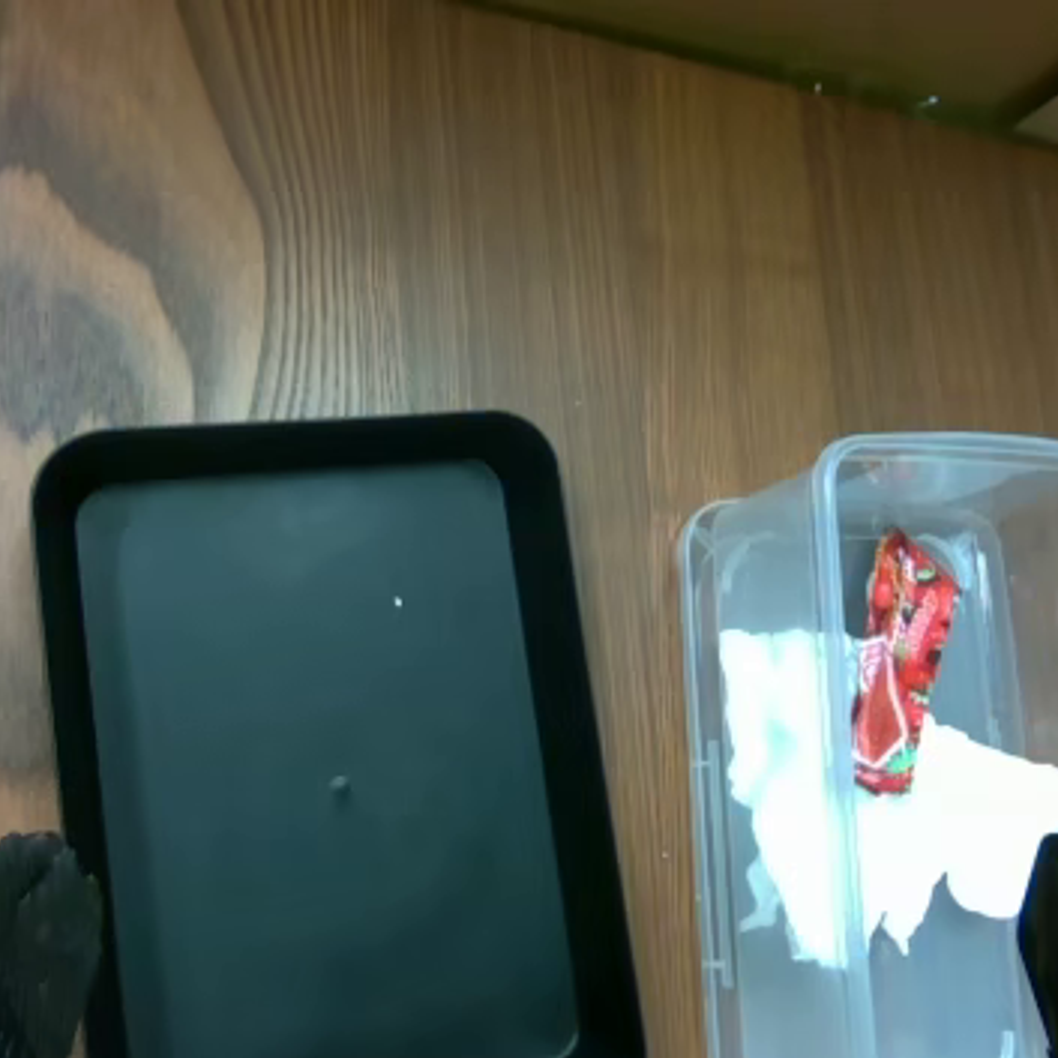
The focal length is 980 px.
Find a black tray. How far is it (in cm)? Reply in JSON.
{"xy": [328, 723], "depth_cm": 37.4}
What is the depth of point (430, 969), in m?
0.374
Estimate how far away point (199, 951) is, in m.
0.345
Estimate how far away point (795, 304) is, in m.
0.491
